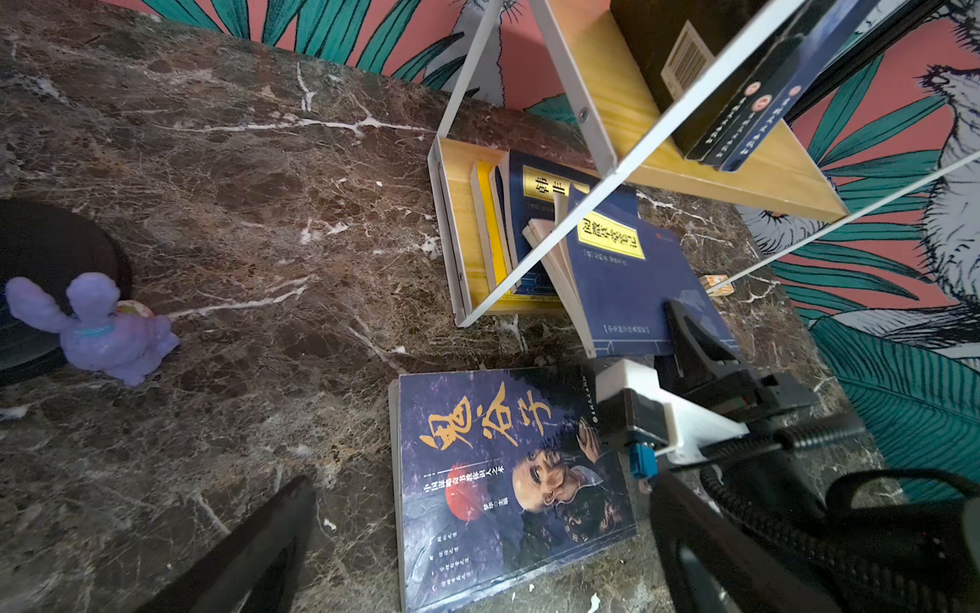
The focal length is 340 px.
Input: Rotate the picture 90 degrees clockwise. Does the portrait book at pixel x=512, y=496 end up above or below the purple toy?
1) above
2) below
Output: 2) below
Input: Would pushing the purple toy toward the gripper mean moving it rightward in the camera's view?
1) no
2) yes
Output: 2) yes
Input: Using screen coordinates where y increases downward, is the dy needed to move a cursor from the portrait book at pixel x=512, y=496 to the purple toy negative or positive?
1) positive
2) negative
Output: 2) negative
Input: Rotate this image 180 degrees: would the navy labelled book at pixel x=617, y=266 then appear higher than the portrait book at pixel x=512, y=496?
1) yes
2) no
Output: 2) no
